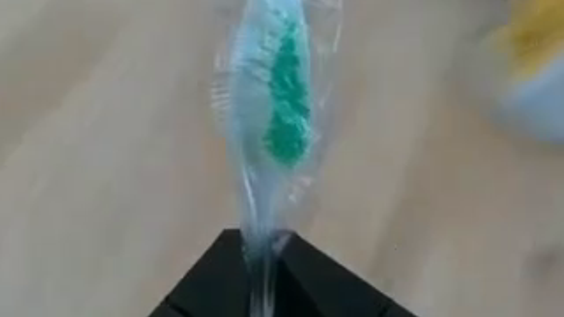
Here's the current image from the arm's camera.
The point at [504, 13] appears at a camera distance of 41.7 cm.
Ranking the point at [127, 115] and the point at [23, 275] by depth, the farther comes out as the point at [127, 115].
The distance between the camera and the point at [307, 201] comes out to 30.7 cm.
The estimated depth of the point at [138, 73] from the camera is 29.9 cm.
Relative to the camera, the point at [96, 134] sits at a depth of 27.3 cm.
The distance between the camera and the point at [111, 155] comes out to 27.2 cm.
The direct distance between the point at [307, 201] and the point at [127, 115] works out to 10.4 cm.
